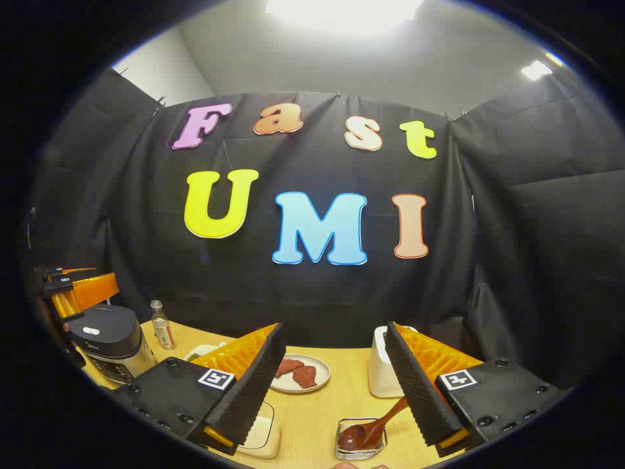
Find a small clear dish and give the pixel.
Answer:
(342, 453)

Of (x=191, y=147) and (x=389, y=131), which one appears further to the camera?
(x=389, y=131)

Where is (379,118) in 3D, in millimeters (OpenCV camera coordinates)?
(346, -725, 944)

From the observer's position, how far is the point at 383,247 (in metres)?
0.80

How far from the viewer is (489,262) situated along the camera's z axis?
2.236 ft

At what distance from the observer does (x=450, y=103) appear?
39.60 inches

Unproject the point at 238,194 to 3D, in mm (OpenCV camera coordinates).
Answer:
(-291, -176, 772)

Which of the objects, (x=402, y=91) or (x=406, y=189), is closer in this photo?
(x=406, y=189)

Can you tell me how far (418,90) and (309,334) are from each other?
6.044ft

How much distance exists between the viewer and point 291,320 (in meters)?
0.74

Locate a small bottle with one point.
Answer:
[162,326]

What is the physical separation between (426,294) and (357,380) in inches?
21.60

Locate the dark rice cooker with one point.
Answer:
(111, 342)

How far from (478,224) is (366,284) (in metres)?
0.65

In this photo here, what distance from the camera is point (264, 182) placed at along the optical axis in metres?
0.79

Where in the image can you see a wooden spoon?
(372, 428)

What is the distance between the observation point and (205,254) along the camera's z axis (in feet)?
2.46

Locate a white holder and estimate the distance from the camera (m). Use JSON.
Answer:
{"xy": [380, 371], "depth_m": 0.339}

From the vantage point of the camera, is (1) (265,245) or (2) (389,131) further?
(2) (389,131)

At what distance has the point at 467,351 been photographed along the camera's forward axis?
595 mm

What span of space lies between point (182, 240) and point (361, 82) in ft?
4.84

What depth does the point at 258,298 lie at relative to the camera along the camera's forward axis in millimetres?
746
